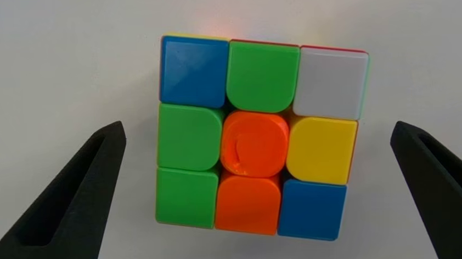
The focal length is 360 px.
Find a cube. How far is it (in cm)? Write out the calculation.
Position in the image: (332, 76)
Edge pixels: (326, 116), (336, 48)
Size in the image = sqrt((336 - 326)**2 + (116 - 48)**2) = 69 px
Physical size ~ 1.8 cm
Distance from the camera = focal length * physical size / size in the image = 360 * 1.8 / 69 = 9.4 cm
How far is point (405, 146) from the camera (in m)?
0.11
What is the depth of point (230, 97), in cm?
9.6
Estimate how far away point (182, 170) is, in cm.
10.3
